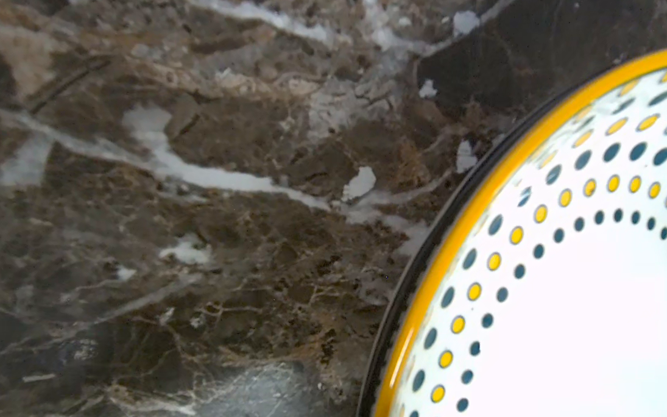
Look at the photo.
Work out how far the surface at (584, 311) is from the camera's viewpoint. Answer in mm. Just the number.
144
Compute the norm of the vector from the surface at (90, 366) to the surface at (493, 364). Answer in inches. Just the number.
4.8
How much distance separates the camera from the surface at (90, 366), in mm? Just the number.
115
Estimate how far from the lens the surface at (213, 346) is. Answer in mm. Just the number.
124
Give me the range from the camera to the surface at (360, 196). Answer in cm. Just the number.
13.1
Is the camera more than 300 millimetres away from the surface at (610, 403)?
nope
